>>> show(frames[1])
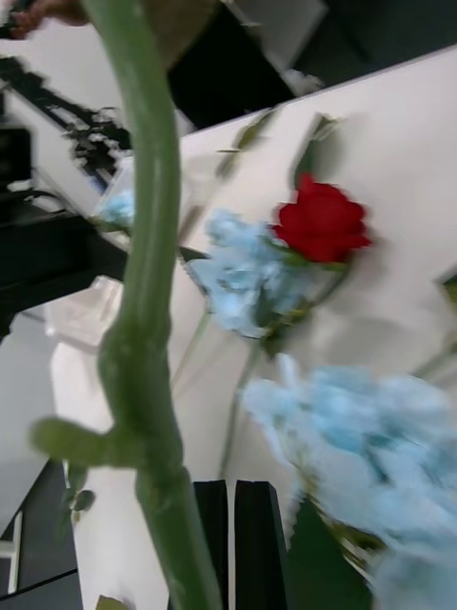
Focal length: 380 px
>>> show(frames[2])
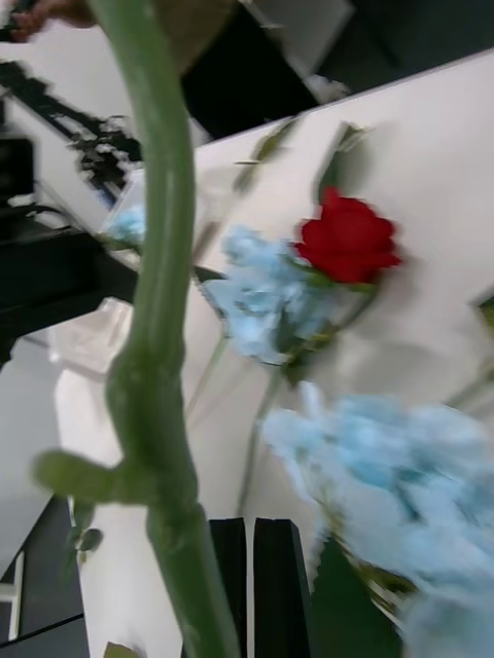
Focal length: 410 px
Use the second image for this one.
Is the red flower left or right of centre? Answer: right
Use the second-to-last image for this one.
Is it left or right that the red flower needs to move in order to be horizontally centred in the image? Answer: left
